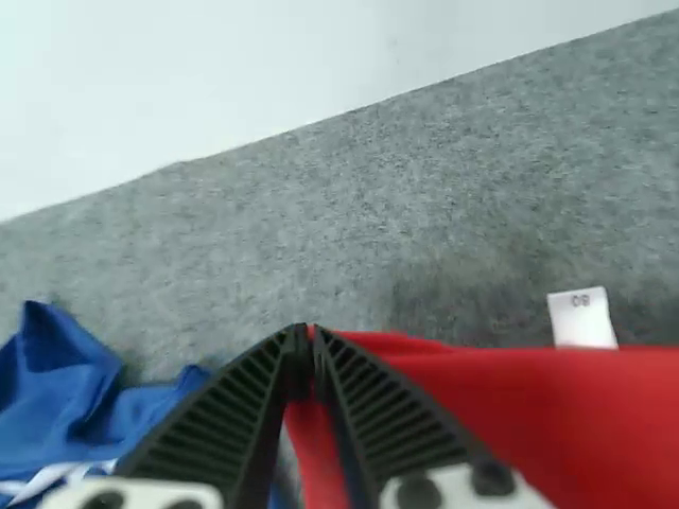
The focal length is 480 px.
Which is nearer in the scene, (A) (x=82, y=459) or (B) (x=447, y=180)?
(A) (x=82, y=459)

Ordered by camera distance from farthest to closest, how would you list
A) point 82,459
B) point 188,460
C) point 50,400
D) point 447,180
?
point 447,180
point 50,400
point 82,459
point 188,460

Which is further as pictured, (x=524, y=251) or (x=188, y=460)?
(x=524, y=251)

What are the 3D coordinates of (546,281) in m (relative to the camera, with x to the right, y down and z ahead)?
(0.104, 0.013, 0.238)

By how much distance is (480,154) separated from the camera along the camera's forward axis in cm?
28.5

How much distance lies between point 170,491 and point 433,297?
0.190 m

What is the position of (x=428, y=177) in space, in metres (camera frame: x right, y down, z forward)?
(0.054, -0.047, 0.284)

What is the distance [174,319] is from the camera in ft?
0.901

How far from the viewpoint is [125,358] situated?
26.9 cm

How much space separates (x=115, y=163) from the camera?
1.072 feet

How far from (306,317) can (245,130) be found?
143 millimetres

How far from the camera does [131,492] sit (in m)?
0.072

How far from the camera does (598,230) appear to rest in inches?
9.65

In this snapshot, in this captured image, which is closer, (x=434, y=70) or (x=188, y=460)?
(x=188, y=460)

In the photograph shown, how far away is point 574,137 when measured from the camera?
0.905 feet

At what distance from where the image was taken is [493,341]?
230 millimetres

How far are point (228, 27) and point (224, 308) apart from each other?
15.6 cm

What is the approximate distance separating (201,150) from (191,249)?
78mm

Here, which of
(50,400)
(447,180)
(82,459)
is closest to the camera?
(82,459)

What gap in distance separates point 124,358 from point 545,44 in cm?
32.4

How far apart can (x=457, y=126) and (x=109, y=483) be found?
275mm

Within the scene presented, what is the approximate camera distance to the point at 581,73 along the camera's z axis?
0.976 feet

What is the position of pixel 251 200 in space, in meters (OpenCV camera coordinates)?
(-0.055, -0.035, 0.305)
